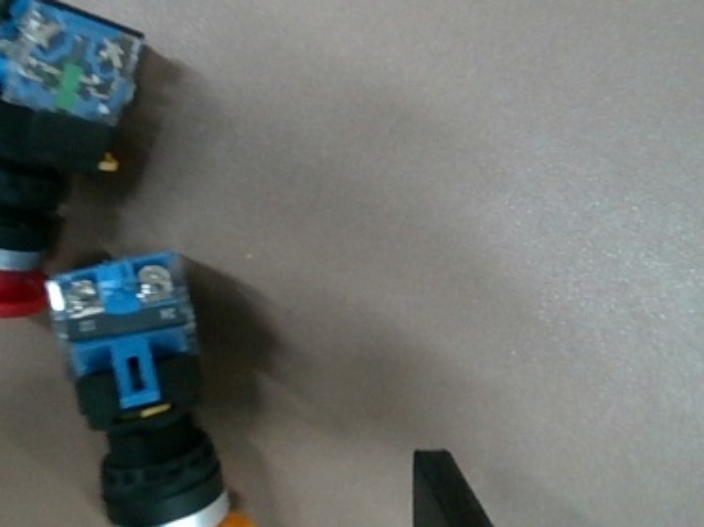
Prompt: Up or down, in the image from the gripper's camera, to point the fingers at the red-capped switch located at column 16, row 153?
A. down B. up
Response: B

Prompt: how much do i slide the jaws over and up or down so they're lined up on the yellow-capped button located at column 144, row 452
[centimeters]
Response: left: 1.2 cm, up: 0.3 cm

Prompt: Does the end effector need a leftward or rightward shift to align with the red-capped switch located at column 16, row 153?
A. left B. right
Response: A

